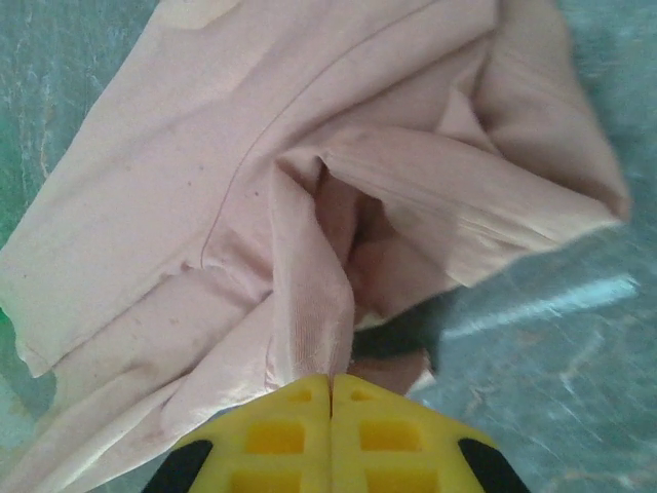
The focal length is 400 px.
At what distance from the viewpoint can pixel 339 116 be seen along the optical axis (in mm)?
198

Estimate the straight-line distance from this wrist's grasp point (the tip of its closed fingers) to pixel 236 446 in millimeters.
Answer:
34

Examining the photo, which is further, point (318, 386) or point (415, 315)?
point (415, 315)

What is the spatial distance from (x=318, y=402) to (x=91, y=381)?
19.12 inches

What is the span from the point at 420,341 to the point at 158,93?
0.221 m

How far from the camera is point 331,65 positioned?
0.185m

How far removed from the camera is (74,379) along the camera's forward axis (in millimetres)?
476

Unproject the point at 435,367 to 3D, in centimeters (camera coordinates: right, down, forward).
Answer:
(6.0, 7.2, 23.3)

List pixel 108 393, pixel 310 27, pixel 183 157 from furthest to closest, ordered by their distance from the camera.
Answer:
pixel 108 393
pixel 183 157
pixel 310 27

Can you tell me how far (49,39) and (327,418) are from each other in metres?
0.344

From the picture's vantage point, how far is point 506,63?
155 millimetres

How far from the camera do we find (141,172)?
0.945 feet

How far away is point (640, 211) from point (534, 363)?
89 millimetres

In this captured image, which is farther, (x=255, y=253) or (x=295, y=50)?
(x=255, y=253)

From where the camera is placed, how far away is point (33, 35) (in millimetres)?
292

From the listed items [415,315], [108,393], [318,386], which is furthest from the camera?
[108,393]

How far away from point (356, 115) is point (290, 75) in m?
0.040

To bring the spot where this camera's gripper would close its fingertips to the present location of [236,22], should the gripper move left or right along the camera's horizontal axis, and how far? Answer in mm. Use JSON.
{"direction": "left", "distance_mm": 50}

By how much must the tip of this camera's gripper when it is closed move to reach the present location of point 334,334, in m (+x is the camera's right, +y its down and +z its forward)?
(0.000, -0.006, 0.033)

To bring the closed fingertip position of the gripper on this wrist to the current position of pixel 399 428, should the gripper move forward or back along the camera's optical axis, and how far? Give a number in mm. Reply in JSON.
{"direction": "back", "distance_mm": 22}

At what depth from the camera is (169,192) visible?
0.282 m

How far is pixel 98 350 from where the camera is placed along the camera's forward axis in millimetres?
429

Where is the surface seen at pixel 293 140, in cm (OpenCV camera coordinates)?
(-2.1, -5.4, 21.1)

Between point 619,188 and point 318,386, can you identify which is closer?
point 318,386

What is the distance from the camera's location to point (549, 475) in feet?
0.736

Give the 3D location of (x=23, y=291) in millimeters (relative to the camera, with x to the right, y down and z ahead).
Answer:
(-360, 56, 462)

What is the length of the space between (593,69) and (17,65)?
0.390m
